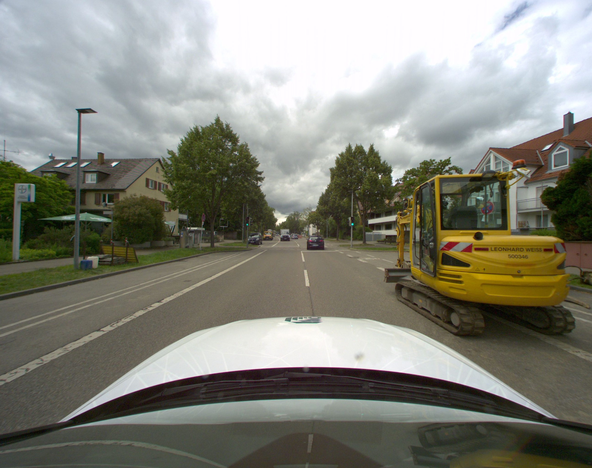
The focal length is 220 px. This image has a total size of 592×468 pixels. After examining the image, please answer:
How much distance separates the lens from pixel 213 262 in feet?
40.7

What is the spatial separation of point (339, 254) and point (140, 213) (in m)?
15.3

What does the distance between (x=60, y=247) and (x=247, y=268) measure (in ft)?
34.6

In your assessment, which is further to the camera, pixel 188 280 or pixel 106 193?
pixel 106 193

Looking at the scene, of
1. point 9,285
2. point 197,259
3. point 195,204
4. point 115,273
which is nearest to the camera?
point 9,285

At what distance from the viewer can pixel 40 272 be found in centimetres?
774

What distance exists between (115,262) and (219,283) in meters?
5.93

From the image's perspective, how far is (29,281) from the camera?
6672 millimetres

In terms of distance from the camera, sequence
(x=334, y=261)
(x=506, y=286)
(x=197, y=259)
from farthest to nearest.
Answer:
(x=197, y=259)
(x=334, y=261)
(x=506, y=286)

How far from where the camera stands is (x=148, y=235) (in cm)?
1827

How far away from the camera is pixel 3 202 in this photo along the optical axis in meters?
18.5

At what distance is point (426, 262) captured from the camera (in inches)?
151

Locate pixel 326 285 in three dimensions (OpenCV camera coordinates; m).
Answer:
(0.77, 1.55, 6.60)

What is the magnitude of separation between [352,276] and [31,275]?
10.7 m

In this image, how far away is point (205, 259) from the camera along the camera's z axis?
543 inches

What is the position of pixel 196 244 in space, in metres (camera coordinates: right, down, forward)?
(-9.33, 1.02, 19.89)

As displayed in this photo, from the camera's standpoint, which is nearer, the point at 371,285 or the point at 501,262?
the point at 501,262

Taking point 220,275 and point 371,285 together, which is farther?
point 220,275

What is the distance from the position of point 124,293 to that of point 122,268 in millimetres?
4259

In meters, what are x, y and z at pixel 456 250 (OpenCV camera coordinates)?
(2.32, 0.27, 3.29)

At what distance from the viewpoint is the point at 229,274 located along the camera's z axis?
8643mm

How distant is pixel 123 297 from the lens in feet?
17.9

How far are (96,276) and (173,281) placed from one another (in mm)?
2956
